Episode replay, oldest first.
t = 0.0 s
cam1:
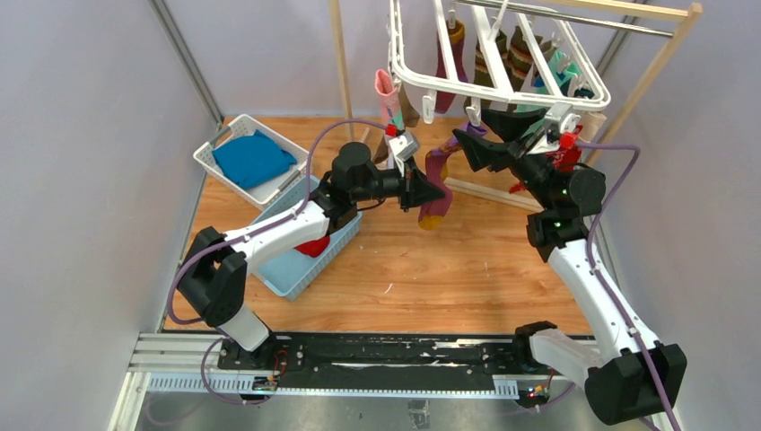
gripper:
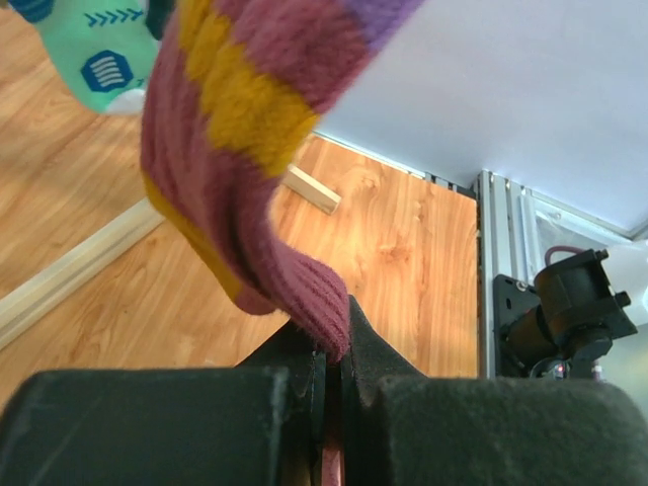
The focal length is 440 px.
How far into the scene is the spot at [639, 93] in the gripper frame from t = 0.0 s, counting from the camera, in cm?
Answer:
About 56.0 cm.
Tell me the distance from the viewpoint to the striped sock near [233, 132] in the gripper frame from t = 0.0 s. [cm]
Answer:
About 7.2 cm.
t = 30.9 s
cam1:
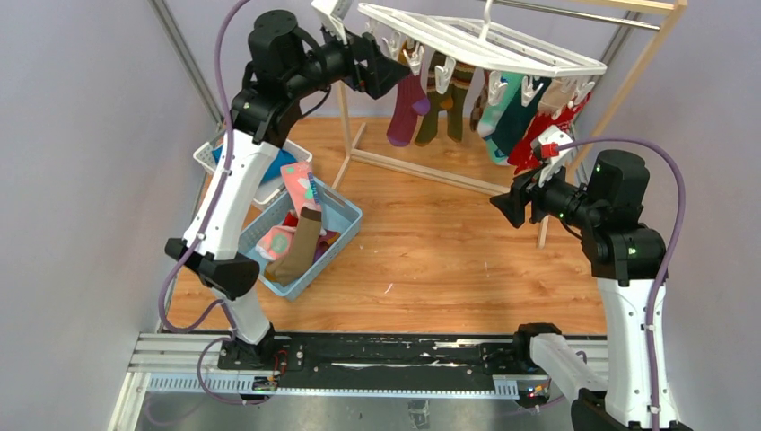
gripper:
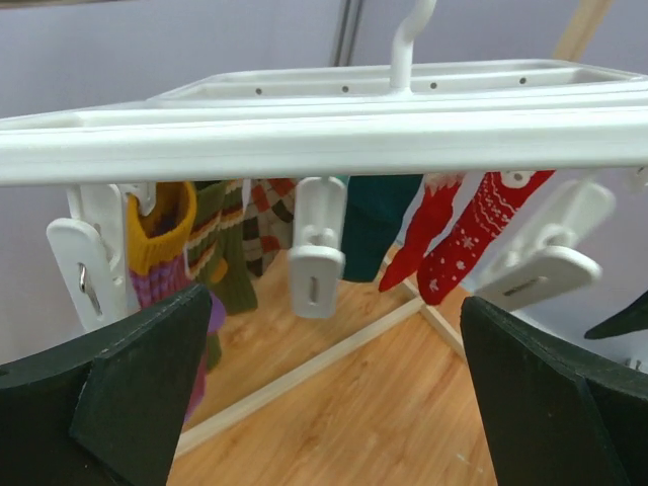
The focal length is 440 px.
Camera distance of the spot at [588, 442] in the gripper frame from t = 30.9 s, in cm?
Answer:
About 7.2 cm.
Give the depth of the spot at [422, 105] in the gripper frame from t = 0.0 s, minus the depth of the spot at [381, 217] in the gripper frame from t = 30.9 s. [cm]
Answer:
12.0 cm.
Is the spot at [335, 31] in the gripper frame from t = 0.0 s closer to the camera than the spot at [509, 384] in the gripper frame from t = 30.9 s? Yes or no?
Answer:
Yes.
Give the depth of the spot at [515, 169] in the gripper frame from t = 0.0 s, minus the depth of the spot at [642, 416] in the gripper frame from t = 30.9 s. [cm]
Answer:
62.8 cm.
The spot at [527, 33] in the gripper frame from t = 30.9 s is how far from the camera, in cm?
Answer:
About 62.0 cm.
